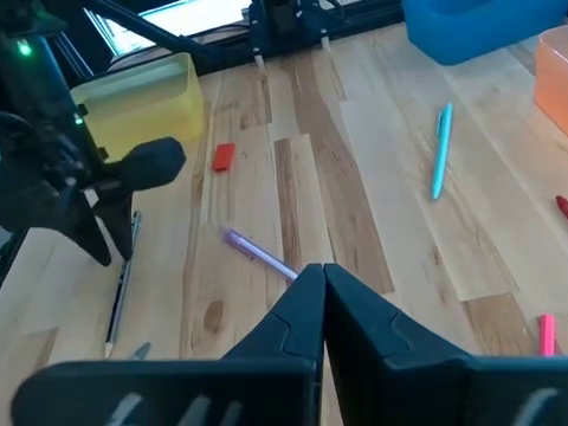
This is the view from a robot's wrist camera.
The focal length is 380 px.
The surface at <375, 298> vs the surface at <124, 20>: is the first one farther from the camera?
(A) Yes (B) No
(B)
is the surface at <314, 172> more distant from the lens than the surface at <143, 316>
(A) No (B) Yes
(B)
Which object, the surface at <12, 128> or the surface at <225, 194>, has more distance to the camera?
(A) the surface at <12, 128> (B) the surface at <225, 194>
(B)
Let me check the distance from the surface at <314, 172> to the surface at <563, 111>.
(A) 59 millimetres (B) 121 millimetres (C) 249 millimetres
(C)
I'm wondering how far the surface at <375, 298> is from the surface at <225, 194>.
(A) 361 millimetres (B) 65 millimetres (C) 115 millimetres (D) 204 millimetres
(A)
